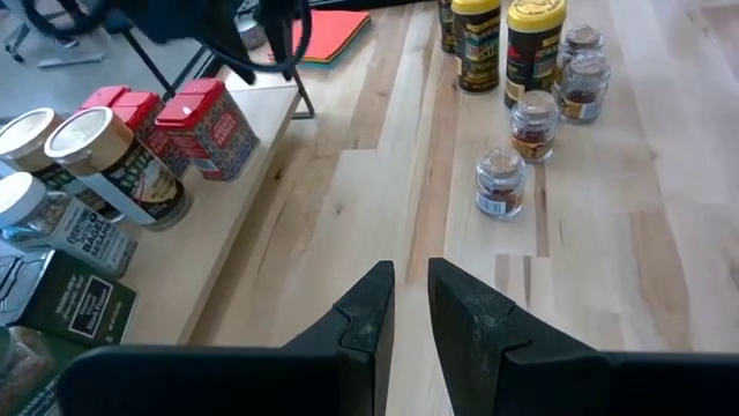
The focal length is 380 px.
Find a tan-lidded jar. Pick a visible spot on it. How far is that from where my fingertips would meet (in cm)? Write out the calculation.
Where the fingertips would meet: pixel (406, 276), depth ≈ 11.0 cm
Tan-lidded jar: pixel (94, 146), depth ≈ 28.7 cm
Forward = object depth - fingertip depth = 28.7 - 11.0 = 17.7 cm
Right of the fingertips ≈ -22.5 cm
Down from the fingertips ≈ -6.9 cm
Total distance = √(forward² + right² + down²) = √(17.7² + (-22.5)² + (-6.9)²) = 29.4 cm
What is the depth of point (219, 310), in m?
0.35
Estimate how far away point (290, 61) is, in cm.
30.6
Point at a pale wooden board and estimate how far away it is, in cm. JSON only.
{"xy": [170, 276], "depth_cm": 33.1}
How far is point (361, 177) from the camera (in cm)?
40.9
